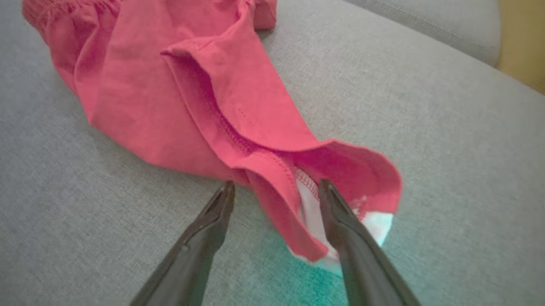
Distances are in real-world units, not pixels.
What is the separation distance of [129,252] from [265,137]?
0.100 metres

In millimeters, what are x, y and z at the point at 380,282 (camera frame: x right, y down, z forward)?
(31, 33, 60)

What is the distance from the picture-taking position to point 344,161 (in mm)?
104

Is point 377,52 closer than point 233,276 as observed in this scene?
No

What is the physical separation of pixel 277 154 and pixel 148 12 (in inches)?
4.30

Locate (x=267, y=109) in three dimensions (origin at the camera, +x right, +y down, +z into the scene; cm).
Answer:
(-0.3, -3.4, 11.7)

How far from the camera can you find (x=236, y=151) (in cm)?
10.5

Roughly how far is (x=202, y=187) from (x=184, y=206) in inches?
0.59

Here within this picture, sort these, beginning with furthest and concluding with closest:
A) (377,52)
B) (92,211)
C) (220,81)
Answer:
1. (377,52)
2. (92,211)
3. (220,81)

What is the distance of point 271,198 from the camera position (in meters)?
0.099

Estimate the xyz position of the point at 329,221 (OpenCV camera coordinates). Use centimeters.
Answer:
(2.3, 2.1, 8.5)

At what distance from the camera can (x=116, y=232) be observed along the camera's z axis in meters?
0.120

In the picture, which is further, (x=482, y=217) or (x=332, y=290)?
(x=482, y=217)

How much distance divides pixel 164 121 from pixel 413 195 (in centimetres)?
15.7

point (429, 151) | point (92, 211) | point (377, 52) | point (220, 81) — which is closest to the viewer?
point (220, 81)

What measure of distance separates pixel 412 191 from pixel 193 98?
0.145 m

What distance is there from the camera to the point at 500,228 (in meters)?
0.131

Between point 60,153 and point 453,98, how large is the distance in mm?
320

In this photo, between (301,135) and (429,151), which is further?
(429,151)

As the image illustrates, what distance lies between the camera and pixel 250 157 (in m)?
0.100

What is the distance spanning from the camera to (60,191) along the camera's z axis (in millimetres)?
128

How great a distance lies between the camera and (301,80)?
0.175 meters

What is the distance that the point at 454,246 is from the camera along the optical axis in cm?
12.4
